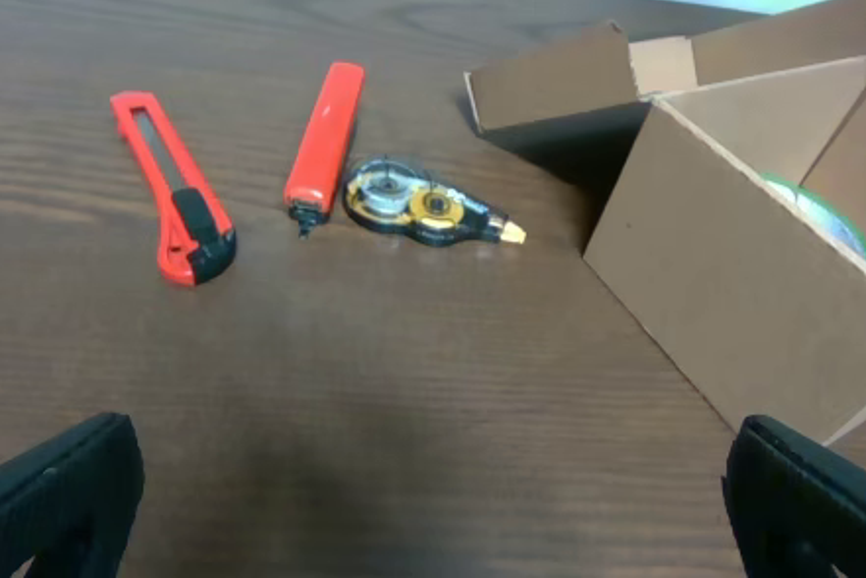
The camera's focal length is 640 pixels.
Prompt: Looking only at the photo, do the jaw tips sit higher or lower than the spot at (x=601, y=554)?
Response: In the photo, the jaw tips appear higher than the spot at (x=601, y=554).

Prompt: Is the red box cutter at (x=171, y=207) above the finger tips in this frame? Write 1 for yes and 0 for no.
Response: 1.

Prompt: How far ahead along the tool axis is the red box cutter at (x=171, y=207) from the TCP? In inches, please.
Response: I'd say 8.0 inches.

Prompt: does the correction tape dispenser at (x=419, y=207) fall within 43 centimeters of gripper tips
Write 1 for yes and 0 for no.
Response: 1

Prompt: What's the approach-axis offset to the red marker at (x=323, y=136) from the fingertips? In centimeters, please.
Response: About 23.5 centimeters along the axis.

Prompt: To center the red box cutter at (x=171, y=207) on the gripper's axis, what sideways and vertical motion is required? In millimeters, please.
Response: Move 121 millimeters to the left and 52 millimeters down.

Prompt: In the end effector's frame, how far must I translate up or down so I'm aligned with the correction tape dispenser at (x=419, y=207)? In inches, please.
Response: Move 2.5 inches down.

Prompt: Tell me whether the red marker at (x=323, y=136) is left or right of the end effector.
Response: Left!

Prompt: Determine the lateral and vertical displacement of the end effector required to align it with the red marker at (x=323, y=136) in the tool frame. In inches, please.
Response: The alignment correction needed for the red marker at (x=323, y=136) in the end effector's frame is 2.1 inches to the left and 1.1 inches down.

